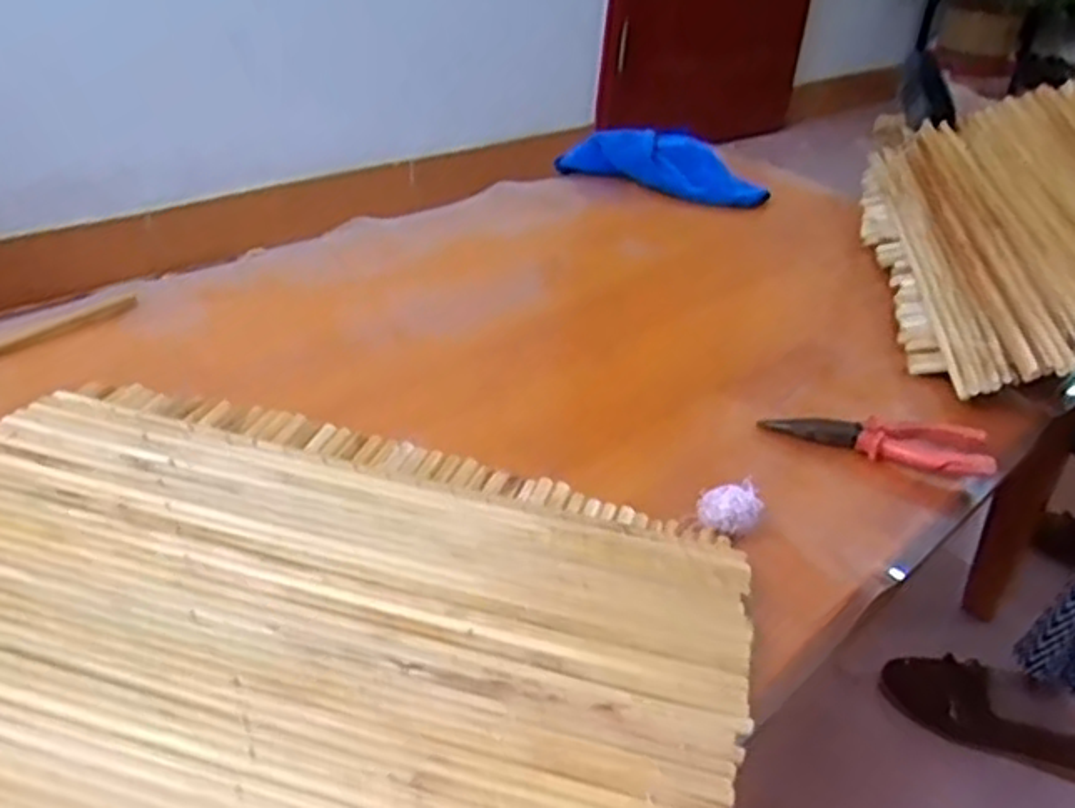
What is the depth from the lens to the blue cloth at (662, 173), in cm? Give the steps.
Opposite edges: (566, 151), (770, 195)
Physical span across the view ≈ 24.8 cm
Apparent span = √((770 - 566)² + (195 - 151)²) = 209 px
Focal length ≈ 940 px
Distance = focal length · physical span / apparent span = 940 · 24.8 / 209 = 111.5 cm
